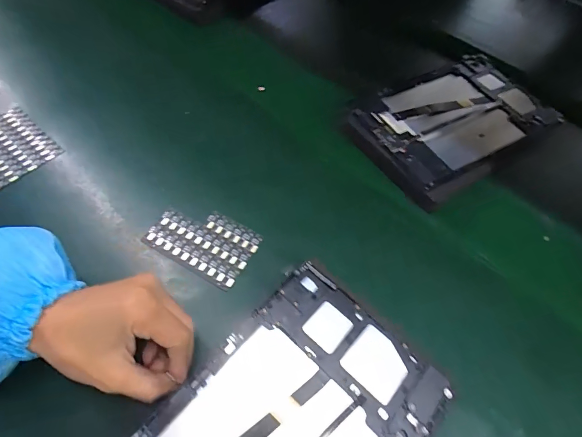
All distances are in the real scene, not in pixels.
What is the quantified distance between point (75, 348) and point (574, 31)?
119.3 centimetres

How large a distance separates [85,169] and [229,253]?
1.078 metres

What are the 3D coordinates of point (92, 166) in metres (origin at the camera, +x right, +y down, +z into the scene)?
(-0.667, -0.174, 1.188)

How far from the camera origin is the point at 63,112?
1.083 meters

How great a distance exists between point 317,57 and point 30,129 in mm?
560

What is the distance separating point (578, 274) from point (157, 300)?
39.9 cm

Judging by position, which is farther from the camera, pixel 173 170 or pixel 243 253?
pixel 173 170

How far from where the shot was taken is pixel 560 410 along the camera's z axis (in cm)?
28.3

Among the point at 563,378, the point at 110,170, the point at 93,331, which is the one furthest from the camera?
the point at 110,170

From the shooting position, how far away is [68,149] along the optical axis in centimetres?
116.6

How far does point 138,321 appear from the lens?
22.6 centimetres

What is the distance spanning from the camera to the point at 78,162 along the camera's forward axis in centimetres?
117.7

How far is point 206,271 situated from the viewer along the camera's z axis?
1.070 ft

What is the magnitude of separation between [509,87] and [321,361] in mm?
440

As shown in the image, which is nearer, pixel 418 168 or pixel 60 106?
pixel 418 168

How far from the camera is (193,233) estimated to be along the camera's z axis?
34.5cm

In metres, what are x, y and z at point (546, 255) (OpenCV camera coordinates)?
(0.264, 0.038, 0.365)

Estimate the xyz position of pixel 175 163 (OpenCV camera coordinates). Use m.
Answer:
(-0.389, -0.187, 1.197)

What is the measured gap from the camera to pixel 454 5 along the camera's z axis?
0.766m

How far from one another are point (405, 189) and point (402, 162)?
0.101 ft

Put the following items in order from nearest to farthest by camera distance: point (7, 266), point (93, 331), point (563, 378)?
1. point (93, 331)
2. point (7, 266)
3. point (563, 378)

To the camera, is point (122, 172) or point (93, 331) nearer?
point (93, 331)

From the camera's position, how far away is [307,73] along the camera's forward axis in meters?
0.797
